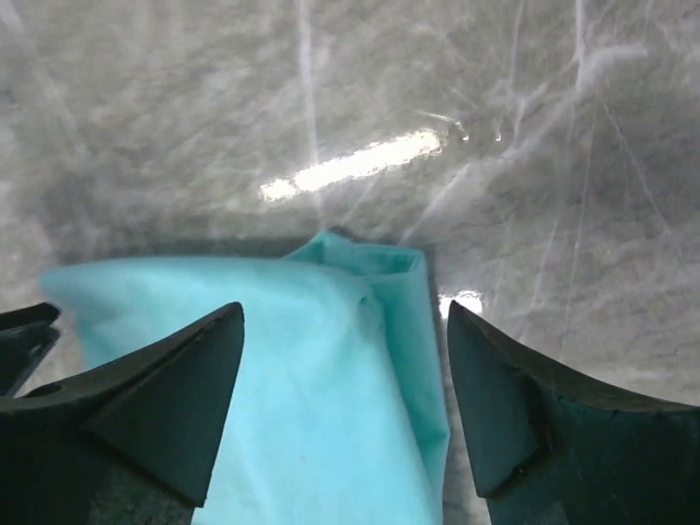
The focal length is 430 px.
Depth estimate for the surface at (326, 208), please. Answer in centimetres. That's 22.4 cm.
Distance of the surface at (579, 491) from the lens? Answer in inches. Its depth is about 2.5 in.
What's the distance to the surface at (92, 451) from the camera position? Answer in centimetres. The surface at (92, 451) sits about 6.6 cm away.
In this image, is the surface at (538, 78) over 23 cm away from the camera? no
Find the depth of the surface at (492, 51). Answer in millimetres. The surface at (492, 51) sits about 170 mm away.
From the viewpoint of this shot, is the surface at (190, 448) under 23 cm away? yes
